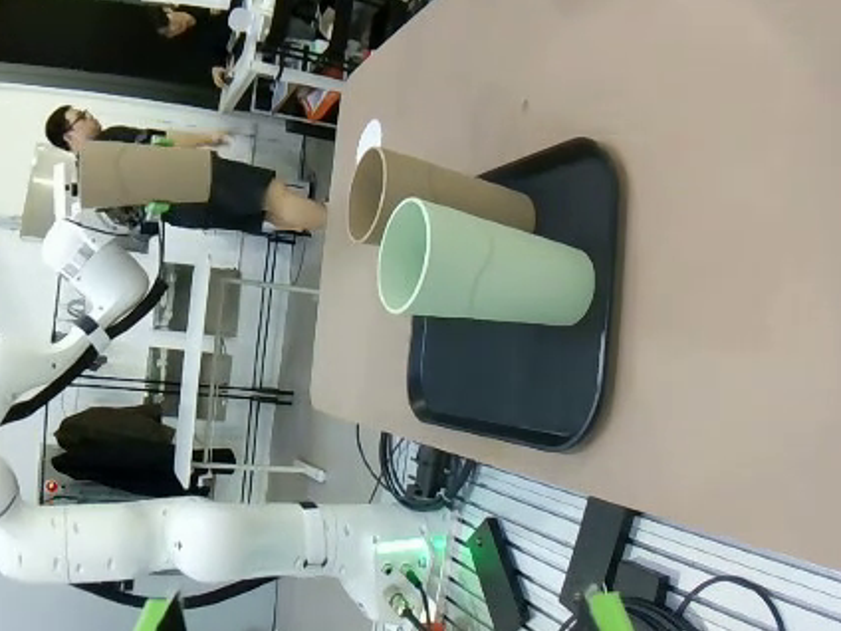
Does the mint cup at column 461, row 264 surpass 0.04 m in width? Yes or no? Yes
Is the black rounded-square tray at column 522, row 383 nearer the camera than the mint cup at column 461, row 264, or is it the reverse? The mint cup
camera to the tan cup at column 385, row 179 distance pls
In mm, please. About 557 mm
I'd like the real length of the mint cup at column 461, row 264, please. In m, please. About 0.171 m
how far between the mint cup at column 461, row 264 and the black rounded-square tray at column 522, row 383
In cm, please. About 18.4 cm
